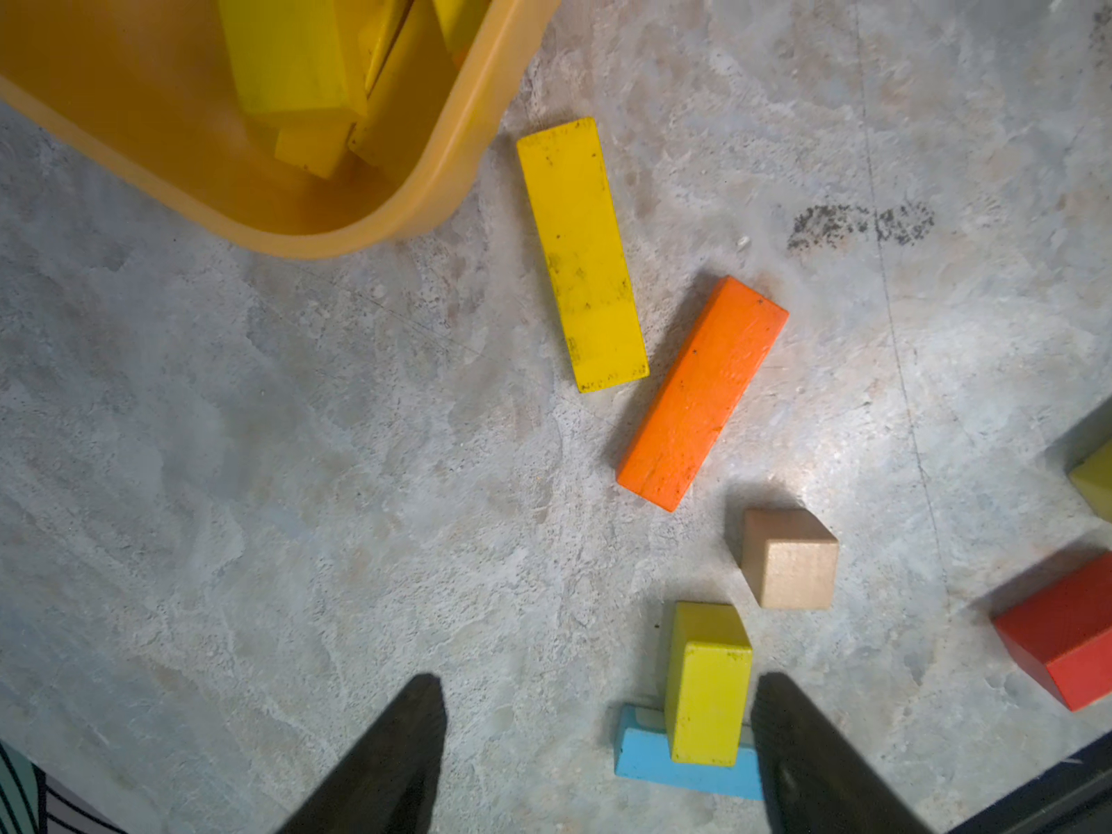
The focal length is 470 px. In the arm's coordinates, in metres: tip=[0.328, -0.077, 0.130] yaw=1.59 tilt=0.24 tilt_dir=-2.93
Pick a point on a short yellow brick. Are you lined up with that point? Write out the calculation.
Short yellow brick: pixel (707, 682)
Spot straight below the gripper: (610, 477)
Offset right in the image ~ 0.042 m
Offset up in the image ~ -0.076 m
Image right, in the arm's axes = (cos(yaw), sin(yaw)) = (cos(1.59), sin(1.59)) = (-0.019, 1.000)
Image up, in the arm's axes = (-sin(yaw), cos(yaw)) = (-1.000, -0.019)
Move = offset right * image right + offset up * image up = 0.042 * (-0.019, 1.000) + (-0.076) * (-1.000, -0.019) = (0.075, 0.043) m
Target = tip + move = (0.328, -0.077) + (0.075, 0.043) = (0.403, -0.034) m
Distance to move = sqrt(0.075**2 + 0.043**2) = 0.086 m
Lined up (within 0.02 m)? 0.086 >= 0.02, so no
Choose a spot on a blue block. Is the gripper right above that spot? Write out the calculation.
Blue block: pixel (650, 757)
Spot straight below the gripper: (610, 477)
Offset right in the image ~ 0.020 m
Offset up in the image ~ -0.126 m
Image right, in the arm's axes = (cos(yaw), sin(yaw)) = (cos(1.59), sin(1.59)) = (-0.019, 1.000)
Image up, in the arm's axes = (-sin(yaw), cos(yaw)) = (-1.000, -0.019)
Move = offset right * image right + offset up * image up = 0.020 * (-0.019, 1.000) + (-0.126) * (-1.000, -0.019) = (0.126, 0.022) m
Target = tip + move = (0.328, -0.077) + (0.126, 0.022) = (0.454, -0.055) m
Distance to move = sqrt(0.126**2 + 0.022**2) = 0.128 m
Lined up (within 0.02 m)? 0.128 >= 0.02, so no
